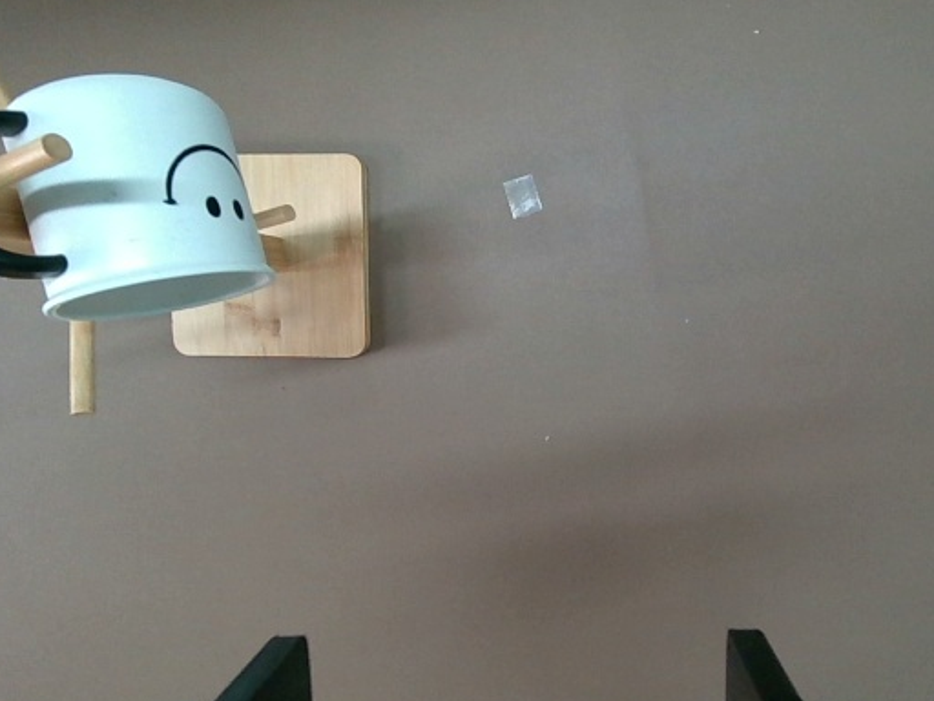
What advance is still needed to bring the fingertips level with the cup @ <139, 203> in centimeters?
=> ~13.4cm
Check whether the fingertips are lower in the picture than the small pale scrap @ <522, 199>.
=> Yes
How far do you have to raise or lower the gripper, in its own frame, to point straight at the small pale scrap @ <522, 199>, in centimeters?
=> Up by 17.1cm
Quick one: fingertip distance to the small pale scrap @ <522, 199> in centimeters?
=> ~44.6cm
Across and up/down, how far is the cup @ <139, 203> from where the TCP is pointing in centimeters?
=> Left by 16.6cm; up by 12.4cm
